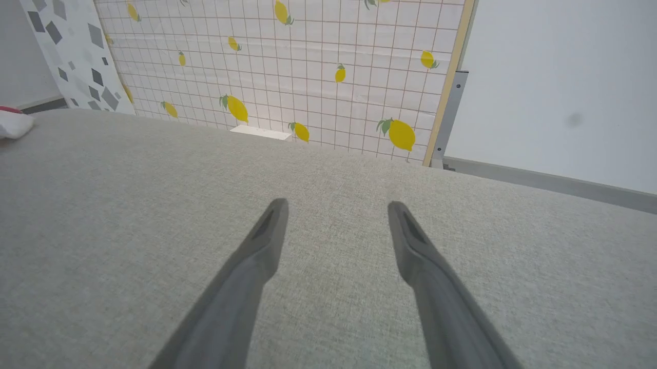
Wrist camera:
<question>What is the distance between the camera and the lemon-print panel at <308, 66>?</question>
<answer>76.0 cm.</answer>
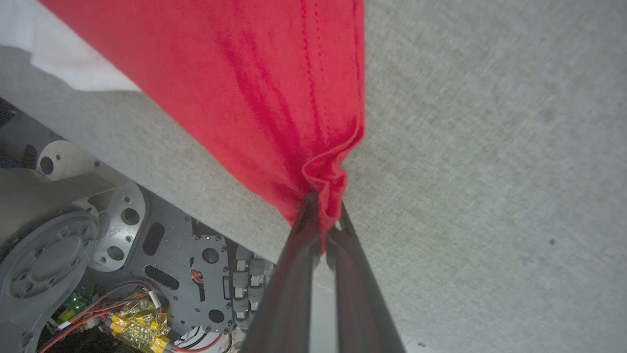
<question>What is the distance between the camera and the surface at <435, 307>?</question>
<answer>12.4 cm.</answer>
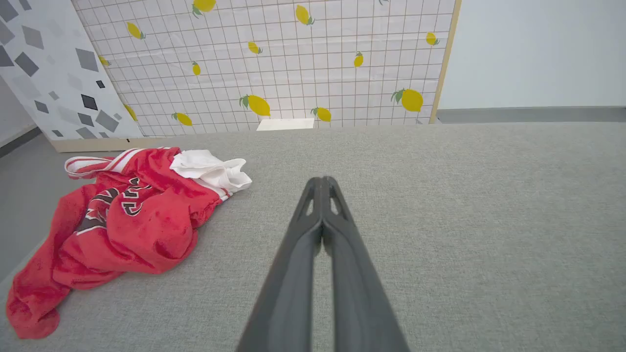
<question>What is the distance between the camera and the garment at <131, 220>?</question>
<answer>23.9 cm.</answer>
